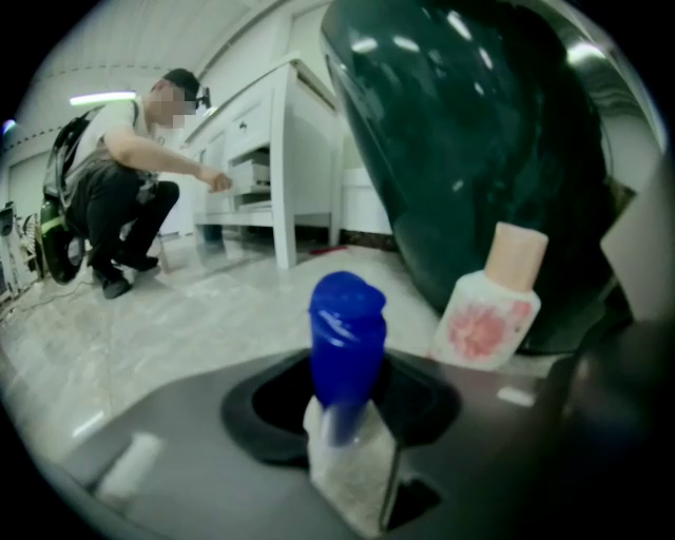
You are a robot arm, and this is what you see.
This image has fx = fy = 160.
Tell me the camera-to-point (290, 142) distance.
around 0.416 m
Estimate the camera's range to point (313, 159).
around 0.580 m
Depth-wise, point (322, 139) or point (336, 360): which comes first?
point (336, 360)
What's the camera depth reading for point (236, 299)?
around 0.357 m
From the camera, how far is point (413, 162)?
around 0.208 m
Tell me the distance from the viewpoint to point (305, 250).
around 0.782 m
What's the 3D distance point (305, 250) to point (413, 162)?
around 0.645 m
